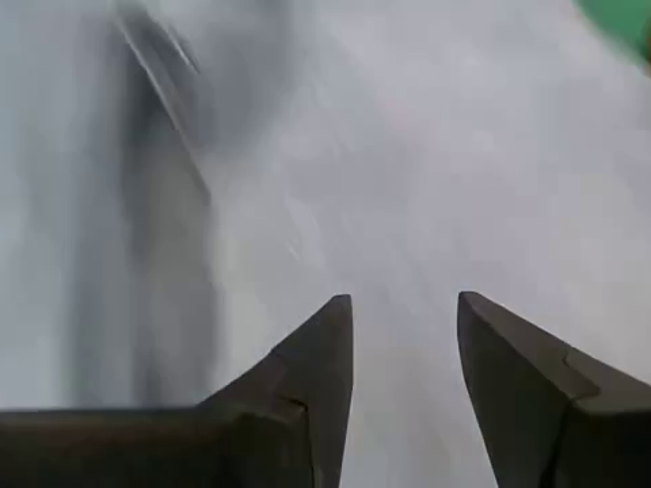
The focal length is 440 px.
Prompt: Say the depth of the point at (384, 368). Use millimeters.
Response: 198 mm

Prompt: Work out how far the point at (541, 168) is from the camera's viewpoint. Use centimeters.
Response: 21.7 cm

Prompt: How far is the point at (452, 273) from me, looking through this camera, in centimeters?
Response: 20.7 cm

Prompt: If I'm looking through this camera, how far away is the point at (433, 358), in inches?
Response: 7.8 in

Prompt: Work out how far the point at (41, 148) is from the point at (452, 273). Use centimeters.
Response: 22.2 cm

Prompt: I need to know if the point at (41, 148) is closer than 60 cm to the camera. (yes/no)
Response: yes

